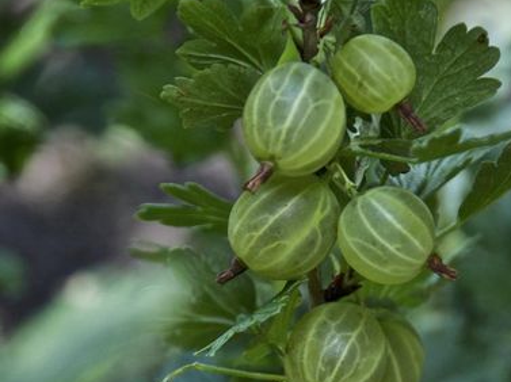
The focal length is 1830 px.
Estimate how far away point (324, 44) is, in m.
0.31
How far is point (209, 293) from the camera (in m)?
0.34
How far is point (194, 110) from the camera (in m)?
0.31
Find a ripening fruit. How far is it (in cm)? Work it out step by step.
Position in the image: (294, 119)
Edges: (293, 175), (294, 62)
Size in pixels = sqrt((294 - 293)^2 + (175 - 62)^2) = 113 px
Actual size: about 1.8 cm
Distance from the camera = focal length * actual size / size in pixels = 1830 * 1.8 / 113 = 29.2 cm
